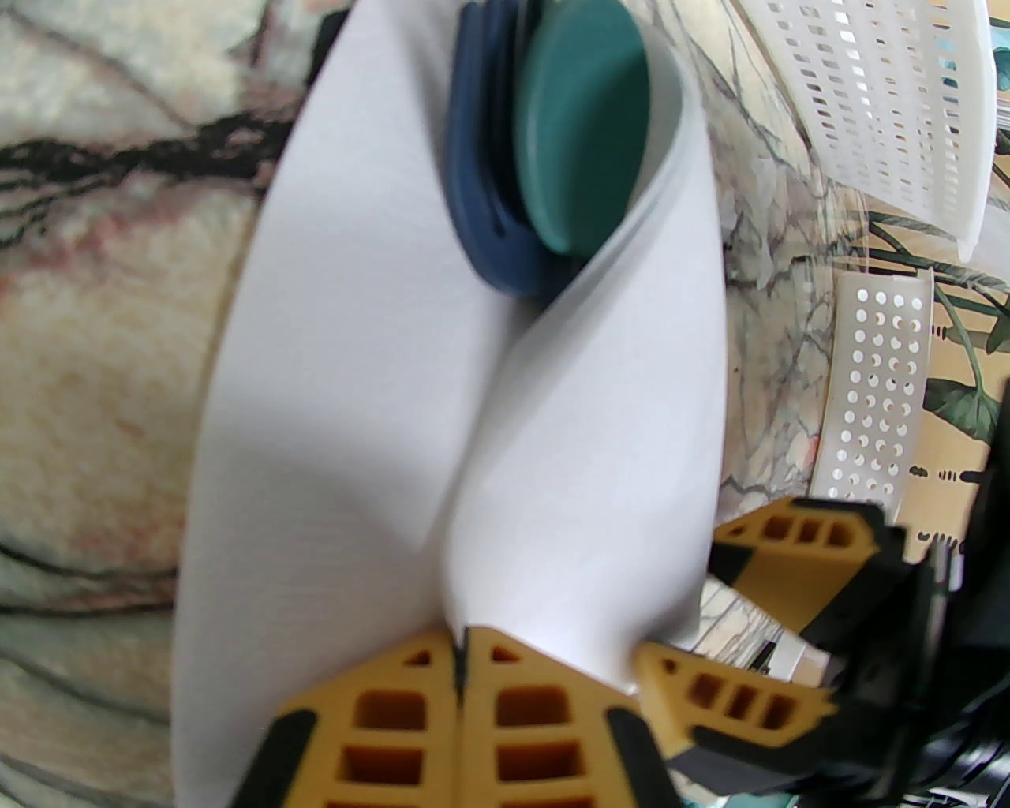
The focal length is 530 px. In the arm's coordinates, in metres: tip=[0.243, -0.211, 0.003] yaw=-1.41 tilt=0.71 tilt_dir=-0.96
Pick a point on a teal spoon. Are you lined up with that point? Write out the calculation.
Teal spoon: pixel (580, 121)
Where the gripper would land if lowered vertically: (430, 630)
Gap right in the image: about 0.012 m
Gap up in the image: about 0.088 m
Image right, in the arm's axes = (cos(yaw), sin(yaw)) = (cos(-1.41), sin(-1.41)) = (0.160, -0.987)
Image up, in the arm's axes = (-sin(yaw), cos(yaw)) = (0.987, 0.160)
Move = gap right * image right + gap up * image up = 0.012 * (0.160, -0.987) + 0.088 * (0.987, 0.160) = (0.089, 0.002) m
New position = tip + move = (0.243, -0.211) + (0.089, 0.002) = (0.332, -0.209) m
Length of the move = sqrt(0.089^2 + 0.002^2) = 0.089 m
Lined up (within 0.02 m)? 0.089 >= 0.02, so no
